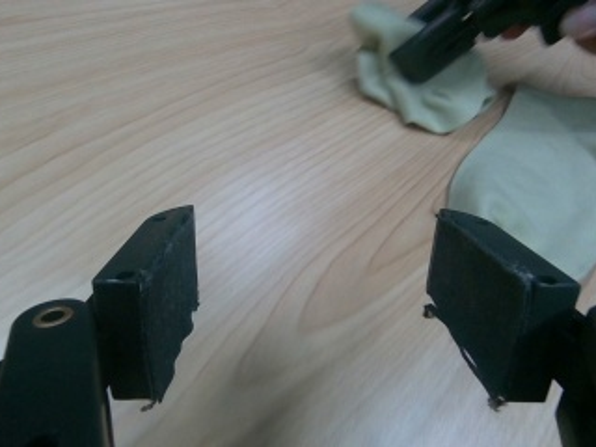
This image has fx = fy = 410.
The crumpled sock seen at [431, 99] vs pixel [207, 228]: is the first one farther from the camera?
Yes

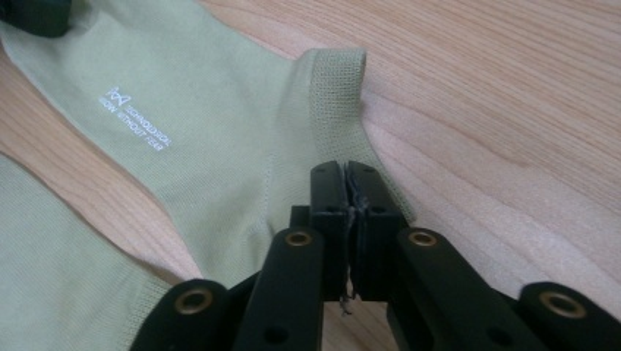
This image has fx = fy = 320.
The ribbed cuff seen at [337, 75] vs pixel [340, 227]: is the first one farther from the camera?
Yes

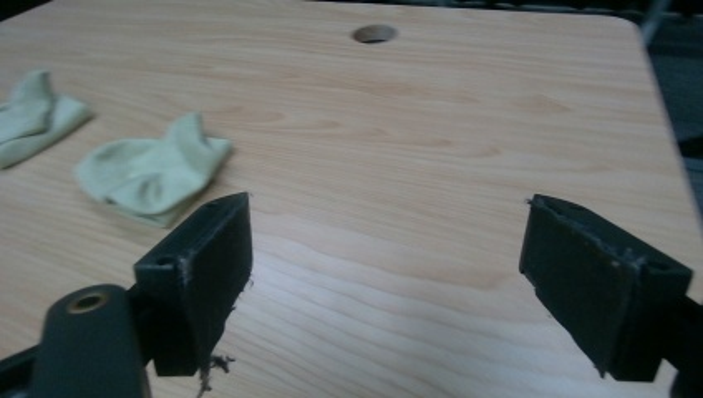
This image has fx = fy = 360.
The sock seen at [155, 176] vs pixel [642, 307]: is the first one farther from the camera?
Yes

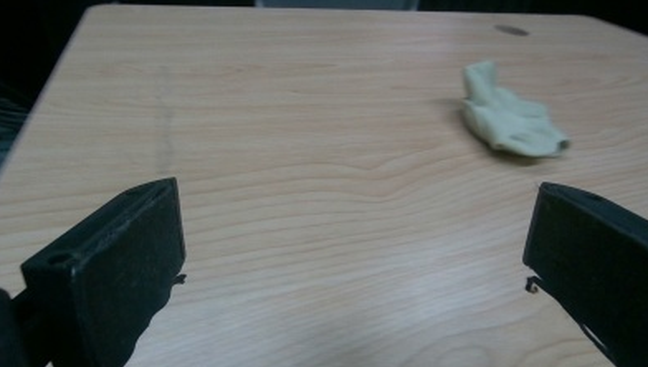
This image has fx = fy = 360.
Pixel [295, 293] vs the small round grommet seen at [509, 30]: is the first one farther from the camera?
No

